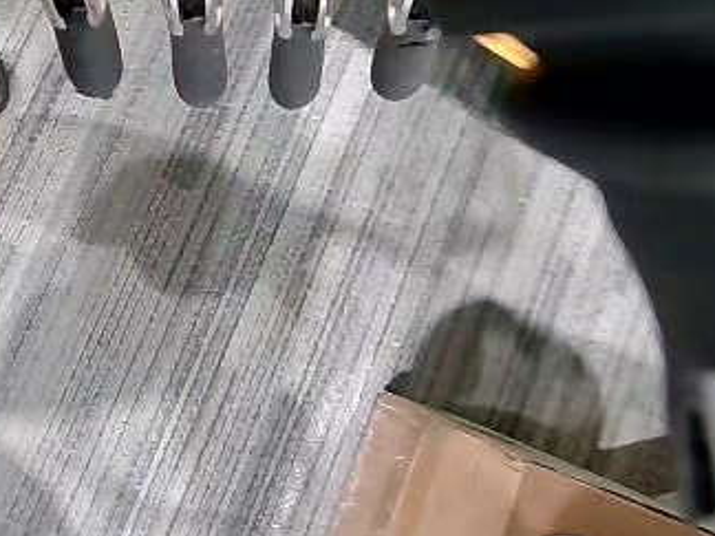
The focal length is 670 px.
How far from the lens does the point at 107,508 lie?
501 mm

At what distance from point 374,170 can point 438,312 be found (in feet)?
0.432

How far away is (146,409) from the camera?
0.508m

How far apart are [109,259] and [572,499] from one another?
34.7 centimetres

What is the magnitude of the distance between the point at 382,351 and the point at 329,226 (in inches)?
4.46

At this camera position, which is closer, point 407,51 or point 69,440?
point 407,51

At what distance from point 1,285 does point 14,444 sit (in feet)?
0.393

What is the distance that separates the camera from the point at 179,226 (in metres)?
0.514

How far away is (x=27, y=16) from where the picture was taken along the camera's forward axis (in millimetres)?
464

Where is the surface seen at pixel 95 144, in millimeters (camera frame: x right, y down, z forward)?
(-202, -96, 489)

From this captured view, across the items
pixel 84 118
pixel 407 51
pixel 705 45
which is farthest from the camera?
pixel 84 118

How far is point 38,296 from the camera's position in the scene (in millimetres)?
479

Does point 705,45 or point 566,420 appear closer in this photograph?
point 705,45

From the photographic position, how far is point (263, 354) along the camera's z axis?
0.537 metres

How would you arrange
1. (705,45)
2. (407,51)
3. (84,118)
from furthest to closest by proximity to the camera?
(84,118)
(407,51)
(705,45)

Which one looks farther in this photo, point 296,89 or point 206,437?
point 206,437

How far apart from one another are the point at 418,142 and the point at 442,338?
16.8cm

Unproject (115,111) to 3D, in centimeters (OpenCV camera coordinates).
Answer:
(-18.8, -12.3, 49.3)

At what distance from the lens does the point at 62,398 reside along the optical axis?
488mm

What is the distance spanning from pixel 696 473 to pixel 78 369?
1.592 ft

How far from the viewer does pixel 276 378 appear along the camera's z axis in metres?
0.541

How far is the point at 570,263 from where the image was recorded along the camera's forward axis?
0.639 metres

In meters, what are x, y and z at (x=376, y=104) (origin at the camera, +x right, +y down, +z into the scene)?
(0.016, -0.139, 0.566)
